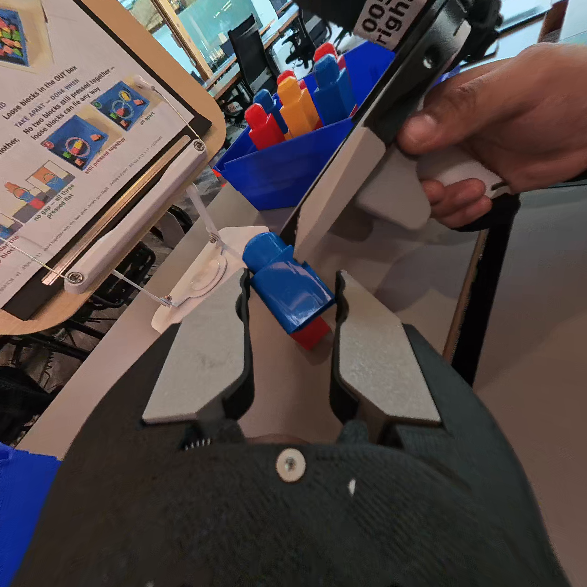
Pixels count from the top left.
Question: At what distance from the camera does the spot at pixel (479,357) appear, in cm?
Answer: Estimated at 16.5 centimeters.

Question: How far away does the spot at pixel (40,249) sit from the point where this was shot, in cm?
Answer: 23.0 centimeters or so.

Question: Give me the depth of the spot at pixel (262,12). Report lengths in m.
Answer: Depth: 4.631 meters.

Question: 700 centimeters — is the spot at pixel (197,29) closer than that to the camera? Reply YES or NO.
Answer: YES

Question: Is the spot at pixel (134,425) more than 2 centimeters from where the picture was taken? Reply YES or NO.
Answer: YES

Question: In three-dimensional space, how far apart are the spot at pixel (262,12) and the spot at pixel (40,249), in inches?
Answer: The distance is about 269.6 inches.

